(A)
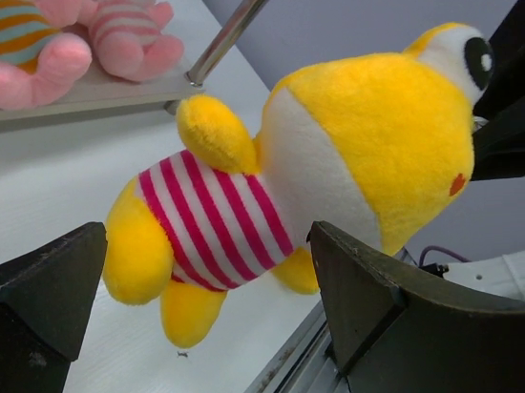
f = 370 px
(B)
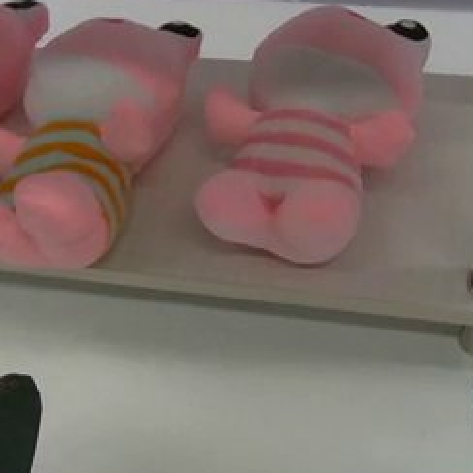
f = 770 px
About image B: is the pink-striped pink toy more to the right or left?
right
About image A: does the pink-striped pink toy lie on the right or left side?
left
